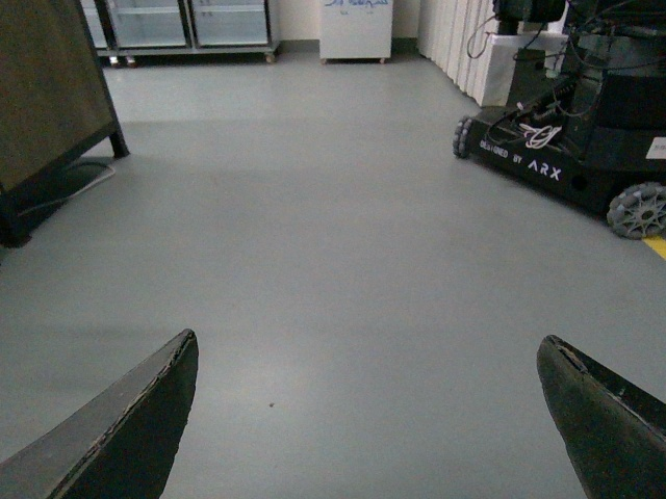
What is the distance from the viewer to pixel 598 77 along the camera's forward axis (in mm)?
1005

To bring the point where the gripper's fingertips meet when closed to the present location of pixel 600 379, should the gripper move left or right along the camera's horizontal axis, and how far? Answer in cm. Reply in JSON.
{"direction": "right", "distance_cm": 4.5}

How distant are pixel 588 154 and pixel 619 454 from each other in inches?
47.92

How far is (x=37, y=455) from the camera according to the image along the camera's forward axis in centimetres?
6.3

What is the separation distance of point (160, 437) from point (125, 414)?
0.048ft

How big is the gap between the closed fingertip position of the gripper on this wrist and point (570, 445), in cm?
4.9

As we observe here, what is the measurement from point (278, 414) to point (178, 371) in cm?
65.4

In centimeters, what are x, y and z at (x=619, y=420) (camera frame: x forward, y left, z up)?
(7.4, -5.2, -3.0)

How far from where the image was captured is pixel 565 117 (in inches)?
46.38

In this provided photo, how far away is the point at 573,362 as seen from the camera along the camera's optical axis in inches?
3.42

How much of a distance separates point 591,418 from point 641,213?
125.0cm

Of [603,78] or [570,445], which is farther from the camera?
[603,78]

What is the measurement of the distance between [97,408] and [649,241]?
1382mm

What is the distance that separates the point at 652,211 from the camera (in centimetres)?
106.3

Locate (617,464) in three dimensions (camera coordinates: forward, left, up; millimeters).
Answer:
(76, -52, -39)

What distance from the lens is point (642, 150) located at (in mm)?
1020

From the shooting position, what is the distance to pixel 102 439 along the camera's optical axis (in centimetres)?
6.5

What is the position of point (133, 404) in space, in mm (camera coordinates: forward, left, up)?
(73, 35, -27)

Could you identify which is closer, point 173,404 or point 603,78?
point 173,404

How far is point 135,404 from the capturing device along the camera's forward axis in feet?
0.240

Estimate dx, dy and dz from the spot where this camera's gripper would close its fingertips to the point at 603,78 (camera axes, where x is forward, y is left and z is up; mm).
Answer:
(883, -639, 445)

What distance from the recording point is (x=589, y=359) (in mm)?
86
